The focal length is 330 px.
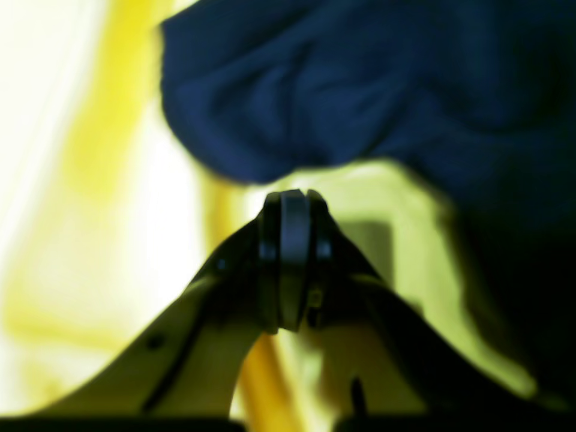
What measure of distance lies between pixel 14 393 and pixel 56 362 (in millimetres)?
23

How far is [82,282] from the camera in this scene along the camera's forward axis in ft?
0.373

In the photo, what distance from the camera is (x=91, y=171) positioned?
116mm

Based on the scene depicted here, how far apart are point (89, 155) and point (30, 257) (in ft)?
0.145

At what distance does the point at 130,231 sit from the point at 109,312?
29 mm

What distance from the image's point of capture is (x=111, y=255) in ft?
0.374

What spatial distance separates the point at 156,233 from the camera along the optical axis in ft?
0.370

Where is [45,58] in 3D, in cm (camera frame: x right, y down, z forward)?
(-8.8, -5.7, 11.8)

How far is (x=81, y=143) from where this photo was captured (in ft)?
0.383

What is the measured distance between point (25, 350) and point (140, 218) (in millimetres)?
68

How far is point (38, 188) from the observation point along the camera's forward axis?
116 mm

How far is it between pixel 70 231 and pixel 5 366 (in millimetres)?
58

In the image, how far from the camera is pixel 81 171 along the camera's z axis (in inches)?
4.59

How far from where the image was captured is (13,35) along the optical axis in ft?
0.393

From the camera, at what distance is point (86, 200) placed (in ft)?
0.381

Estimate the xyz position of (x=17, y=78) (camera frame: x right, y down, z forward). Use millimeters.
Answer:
(-100, -51, 119)

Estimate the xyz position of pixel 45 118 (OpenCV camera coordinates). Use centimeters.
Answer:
(-8.8, -3.5, 11.8)

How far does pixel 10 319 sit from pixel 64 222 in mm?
43
